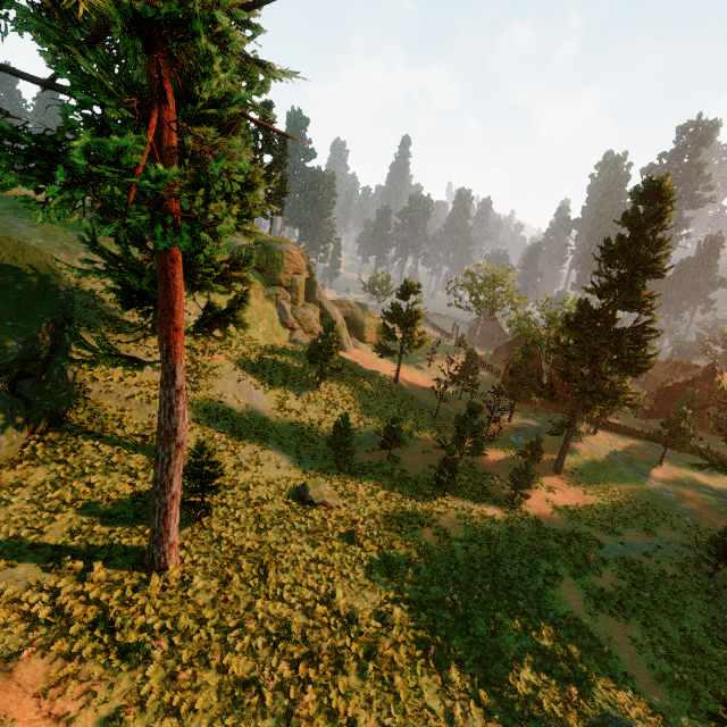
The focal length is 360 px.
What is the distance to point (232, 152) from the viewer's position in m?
7.42

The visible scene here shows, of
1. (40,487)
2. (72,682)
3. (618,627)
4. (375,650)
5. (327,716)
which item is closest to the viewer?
(72,682)

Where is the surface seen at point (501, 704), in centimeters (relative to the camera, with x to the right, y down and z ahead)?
(418, 1033, 1100)

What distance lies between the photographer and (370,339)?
5422cm

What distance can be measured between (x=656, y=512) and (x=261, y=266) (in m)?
43.8

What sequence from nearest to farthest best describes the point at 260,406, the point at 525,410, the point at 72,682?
the point at 72,682, the point at 260,406, the point at 525,410

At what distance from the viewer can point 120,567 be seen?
37.3ft

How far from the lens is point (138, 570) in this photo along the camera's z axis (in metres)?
11.4

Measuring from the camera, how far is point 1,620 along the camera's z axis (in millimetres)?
8367

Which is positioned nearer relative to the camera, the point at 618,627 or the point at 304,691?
the point at 304,691

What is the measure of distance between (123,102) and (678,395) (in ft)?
211

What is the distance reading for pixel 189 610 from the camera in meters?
10.3

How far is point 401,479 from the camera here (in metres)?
24.5

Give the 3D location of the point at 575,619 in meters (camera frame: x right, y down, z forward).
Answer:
(9.83, 11.88, 16.86)

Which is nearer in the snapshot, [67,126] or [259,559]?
[67,126]

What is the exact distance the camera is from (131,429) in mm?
17734

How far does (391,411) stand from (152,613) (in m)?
26.0

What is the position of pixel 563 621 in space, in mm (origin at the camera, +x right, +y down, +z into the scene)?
(9015, 11619, 16344)

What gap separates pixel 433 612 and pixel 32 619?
38.6ft

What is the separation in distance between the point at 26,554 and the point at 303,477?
11.9m

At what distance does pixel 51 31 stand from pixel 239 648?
1337 centimetres

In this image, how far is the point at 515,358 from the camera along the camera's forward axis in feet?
172

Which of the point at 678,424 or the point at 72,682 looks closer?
the point at 72,682
